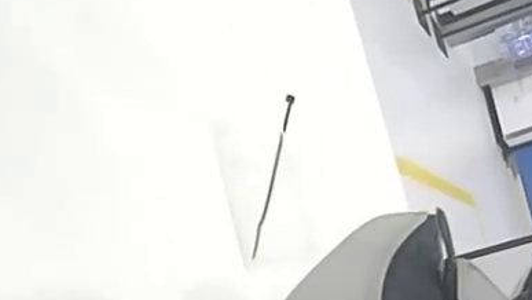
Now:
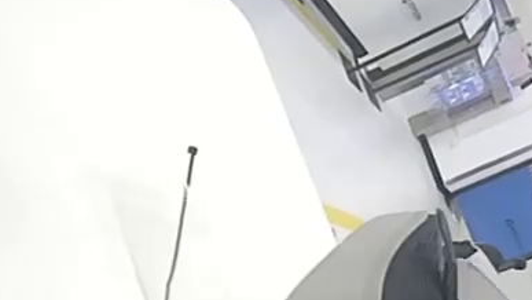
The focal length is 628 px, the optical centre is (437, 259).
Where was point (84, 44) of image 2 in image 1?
out of view
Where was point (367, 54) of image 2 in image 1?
out of view
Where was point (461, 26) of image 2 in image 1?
out of view
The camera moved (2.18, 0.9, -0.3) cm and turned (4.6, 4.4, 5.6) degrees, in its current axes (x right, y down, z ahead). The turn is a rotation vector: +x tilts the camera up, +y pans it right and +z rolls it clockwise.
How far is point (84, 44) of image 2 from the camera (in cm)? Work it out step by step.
In image 1: out of view, so can't triangulate
Estimated depth ≈ 38.7 cm
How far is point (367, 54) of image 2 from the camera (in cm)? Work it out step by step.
In image 1: out of view, so can't triangulate
Estimated depth ≈ 404.1 cm
